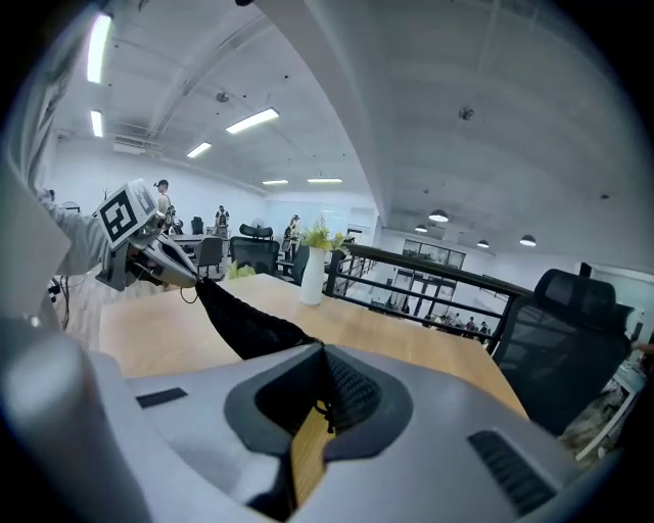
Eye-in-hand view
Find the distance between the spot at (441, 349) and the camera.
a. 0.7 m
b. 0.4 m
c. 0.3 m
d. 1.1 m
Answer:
b
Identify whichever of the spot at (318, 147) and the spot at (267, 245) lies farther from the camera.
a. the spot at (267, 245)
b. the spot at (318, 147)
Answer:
b
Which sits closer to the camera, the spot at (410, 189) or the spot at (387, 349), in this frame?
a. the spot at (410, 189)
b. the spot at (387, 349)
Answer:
b
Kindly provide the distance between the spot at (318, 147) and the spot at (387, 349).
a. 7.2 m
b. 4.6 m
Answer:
b
